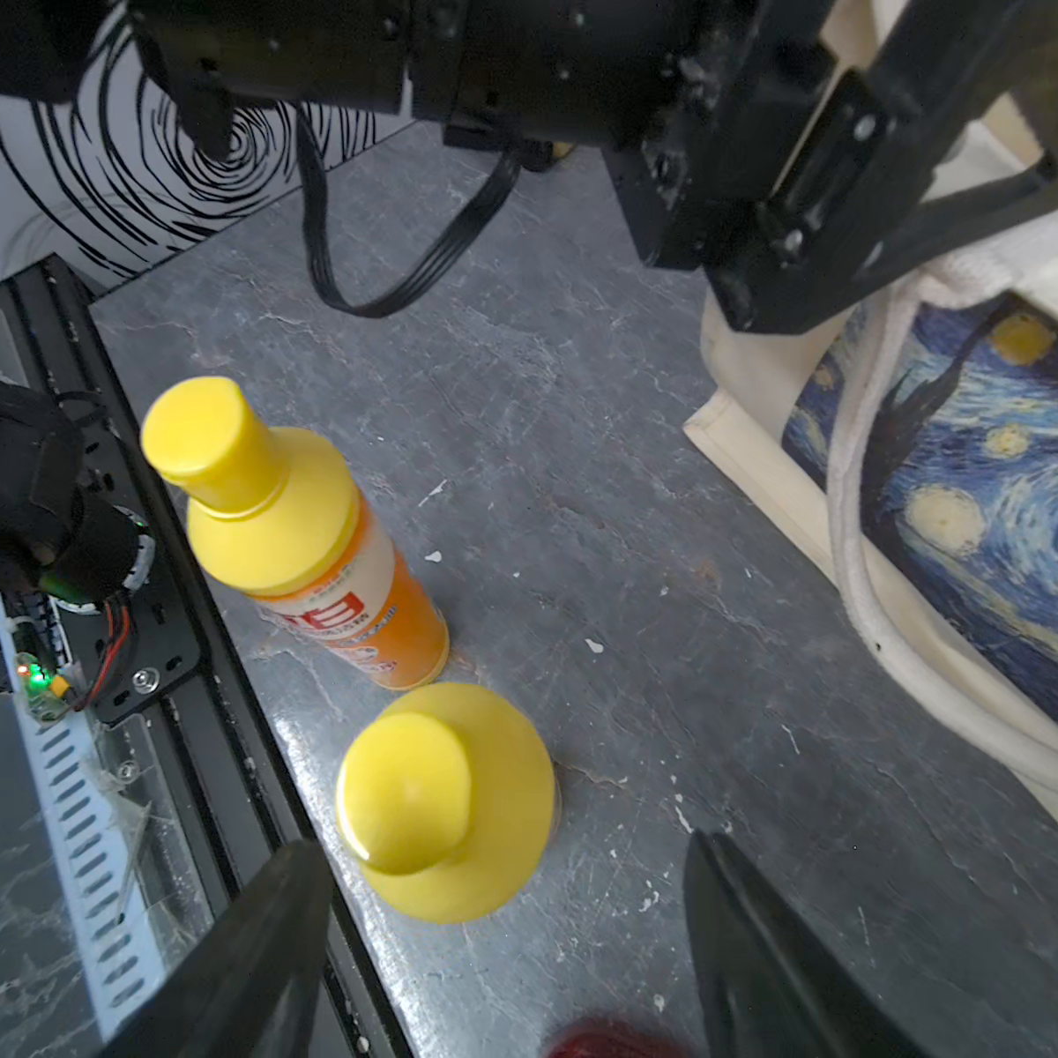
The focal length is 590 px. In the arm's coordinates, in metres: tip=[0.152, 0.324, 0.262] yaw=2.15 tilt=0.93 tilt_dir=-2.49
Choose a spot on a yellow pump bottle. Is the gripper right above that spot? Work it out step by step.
Yellow pump bottle: at (289, 538)
Where the gripper would land: (529, 857)
Error right in the image ≈ -0.071 m
Error up in the image ≈ 0.078 m
Image right, in the arm's axes = (cos(yaw), sin(yaw)) = (cos(2.15), sin(2.15)) = (-0.547, 0.837)
Image up, in the arm's axes = (-sin(yaw), cos(yaw)) = (-0.837, -0.547)
Move = error right × image right + error up × image up = -0.071 × (-0.547, 0.837) + 0.078 × (-0.837, -0.547) = (-0.026, -0.102) m
Goal = tip + move = (0.152, 0.324) + (-0.026, -0.102) = (0.126, 0.222) m
Length of the move = √((-0.026)² + (-0.102)²) = 0.105 m
Lined up (within 0.02 m)? 0.105 ≥ 0.02, so no
